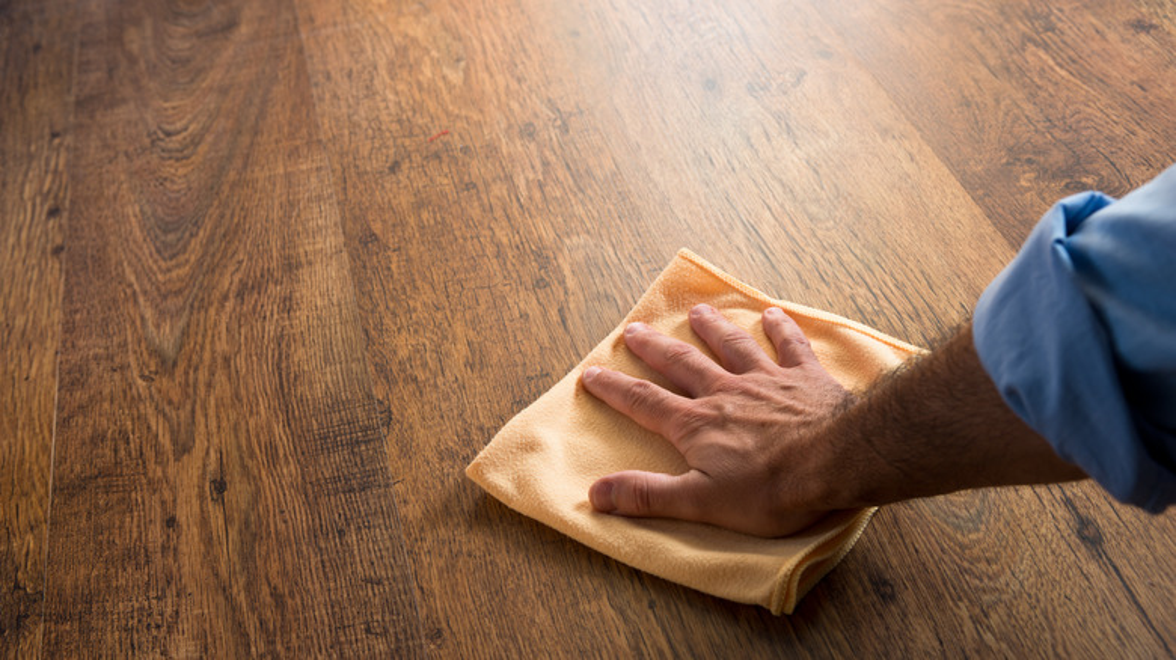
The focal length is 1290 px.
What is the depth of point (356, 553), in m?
0.827
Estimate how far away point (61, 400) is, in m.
0.937
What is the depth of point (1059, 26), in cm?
111.5
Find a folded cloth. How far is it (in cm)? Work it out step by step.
Location: (611, 445)
Edges: (493, 495), (918, 350)
Span in pixels = √((918 − 493)² + (495 − 350)²) = 449 px
Actual span ≈ 29.0 cm
Distance from the camera = focal length × actual span / span in pixels = 1290 × 29.0 / 449 = 83.3 cm
